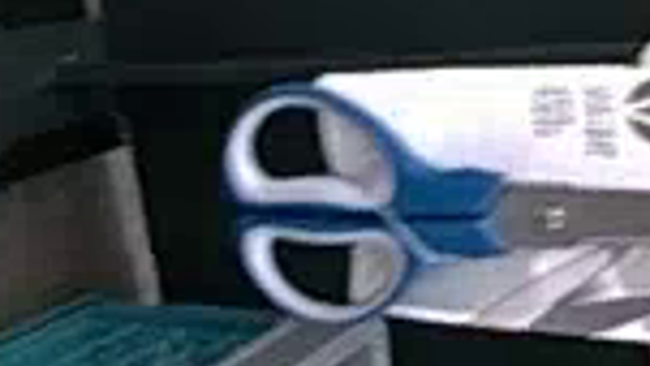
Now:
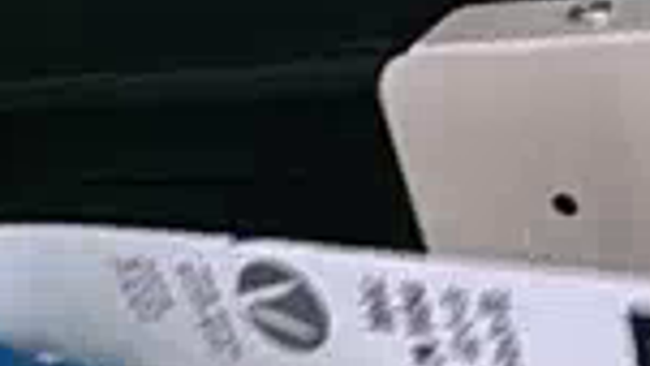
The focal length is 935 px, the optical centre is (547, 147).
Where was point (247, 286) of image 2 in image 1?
[636, 97]
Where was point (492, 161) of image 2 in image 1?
out of view
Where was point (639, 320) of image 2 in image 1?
out of view
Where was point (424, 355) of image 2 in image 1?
out of view
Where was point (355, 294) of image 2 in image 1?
out of view
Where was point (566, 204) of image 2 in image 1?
out of view
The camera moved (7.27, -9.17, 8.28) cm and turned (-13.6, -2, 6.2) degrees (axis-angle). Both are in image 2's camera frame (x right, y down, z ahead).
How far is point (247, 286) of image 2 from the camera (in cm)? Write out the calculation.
Same point in image 1: (636, 97)
Lens distortion: small
With the camera's turn undone = (636, 97) rotated by (13.6, 2, -6.2) degrees = (655, -145)
Disparity in y = -145 - 286 = -431 px
Pixels from centre = -145 - 147 = -292 px
Depth = (focal length * move down - pixels from centre * move ahead) / disparity = (935 * (-9.17) - (-292) * 8.28) / (-431) = (-8573.95 - (-2417.76)) / (-431) = -6156.19 / (-431) = 14.3 cm
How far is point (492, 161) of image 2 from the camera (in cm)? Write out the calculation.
Same point in image 1: out of view, so can't triangulate
Depth by eye ~ 21.3 cm
